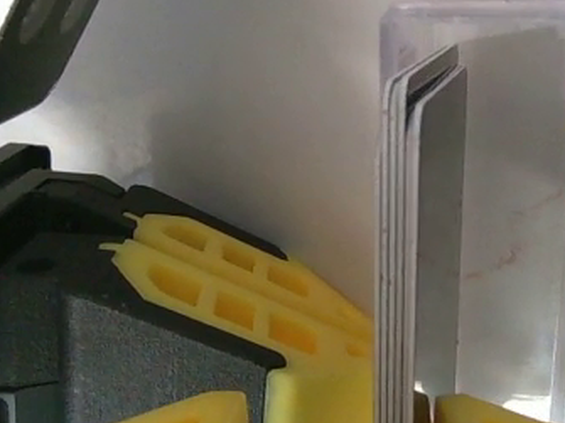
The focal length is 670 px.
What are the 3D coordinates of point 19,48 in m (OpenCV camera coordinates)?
(-0.038, -0.024, 0.098)

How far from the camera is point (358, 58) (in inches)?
5.21

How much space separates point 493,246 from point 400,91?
2.31 inches

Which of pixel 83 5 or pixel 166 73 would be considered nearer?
pixel 83 5

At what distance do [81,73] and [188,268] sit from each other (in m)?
0.087

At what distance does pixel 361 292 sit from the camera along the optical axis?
0.488 ft

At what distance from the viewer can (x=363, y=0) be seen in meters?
0.128

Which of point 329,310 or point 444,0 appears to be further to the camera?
point 329,310

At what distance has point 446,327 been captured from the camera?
0.113 metres

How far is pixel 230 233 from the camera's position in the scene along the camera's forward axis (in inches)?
6.03

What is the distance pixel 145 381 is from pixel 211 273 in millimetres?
27

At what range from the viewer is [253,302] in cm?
12.5

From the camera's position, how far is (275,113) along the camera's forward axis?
150 millimetres

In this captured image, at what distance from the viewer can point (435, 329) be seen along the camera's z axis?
104 millimetres

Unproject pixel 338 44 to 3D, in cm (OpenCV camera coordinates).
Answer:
(1.2, -3.4, 13.5)

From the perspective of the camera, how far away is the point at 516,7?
11.0 centimetres

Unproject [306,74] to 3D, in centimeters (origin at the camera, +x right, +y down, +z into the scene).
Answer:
(0.5, -2.9, 14.1)

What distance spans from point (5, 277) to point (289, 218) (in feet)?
0.219

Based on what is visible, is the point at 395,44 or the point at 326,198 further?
the point at 326,198

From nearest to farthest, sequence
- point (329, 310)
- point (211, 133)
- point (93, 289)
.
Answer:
1. point (93, 289)
2. point (329, 310)
3. point (211, 133)

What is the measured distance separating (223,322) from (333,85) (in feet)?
0.181

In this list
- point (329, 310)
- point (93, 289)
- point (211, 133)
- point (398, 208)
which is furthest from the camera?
point (211, 133)

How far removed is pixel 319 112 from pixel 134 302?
0.191 ft
